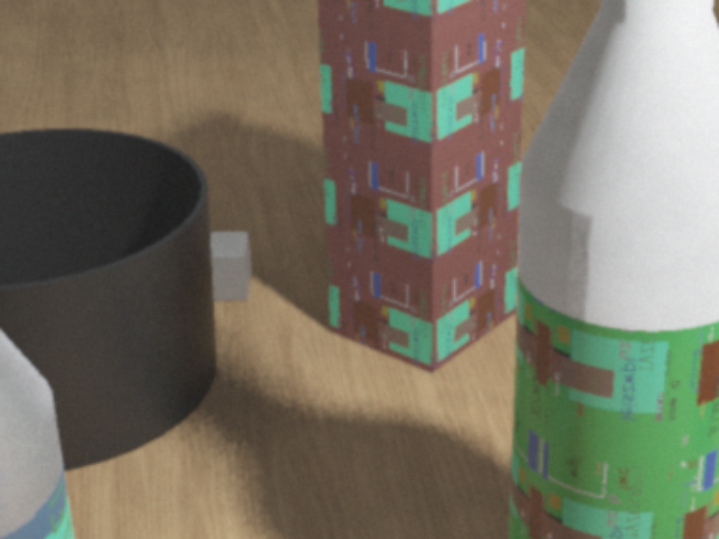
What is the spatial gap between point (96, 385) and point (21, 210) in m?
0.164

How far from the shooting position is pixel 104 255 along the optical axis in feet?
2.437

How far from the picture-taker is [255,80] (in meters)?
1.036

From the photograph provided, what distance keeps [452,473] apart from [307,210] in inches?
10.75

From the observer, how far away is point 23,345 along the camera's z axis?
0.581m

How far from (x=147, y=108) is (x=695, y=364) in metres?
0.634

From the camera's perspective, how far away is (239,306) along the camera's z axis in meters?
0.741

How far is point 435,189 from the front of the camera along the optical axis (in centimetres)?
63.3

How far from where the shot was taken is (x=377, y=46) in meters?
0.619

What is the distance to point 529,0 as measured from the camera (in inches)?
46.63

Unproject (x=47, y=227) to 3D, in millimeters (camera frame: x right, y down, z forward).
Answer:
(-164, -22, 737)

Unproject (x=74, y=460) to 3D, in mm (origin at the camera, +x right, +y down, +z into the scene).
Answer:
(-125, 84, 615)

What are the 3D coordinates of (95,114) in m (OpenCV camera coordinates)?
(-0.186, -0.109, 0.985)

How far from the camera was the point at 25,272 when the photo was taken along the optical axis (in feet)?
2.444

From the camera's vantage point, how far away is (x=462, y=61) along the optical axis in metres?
0.620
